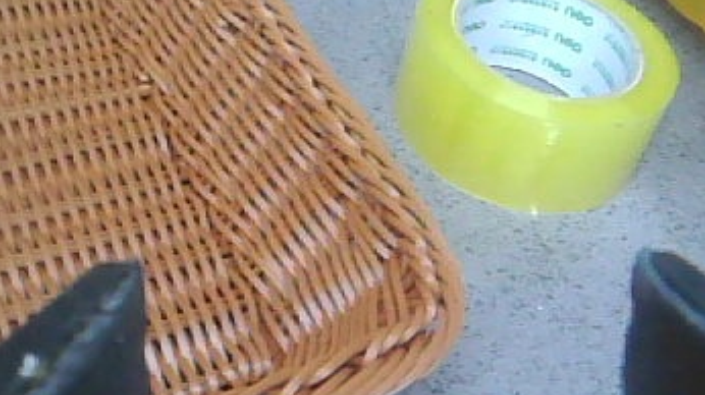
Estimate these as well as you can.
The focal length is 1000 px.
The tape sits 14.0 in from the gripper's fingertips.
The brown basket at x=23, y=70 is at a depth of 14.6 in.
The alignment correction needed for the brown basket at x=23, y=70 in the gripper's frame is 5.1 in to the left and 2.0 in down.
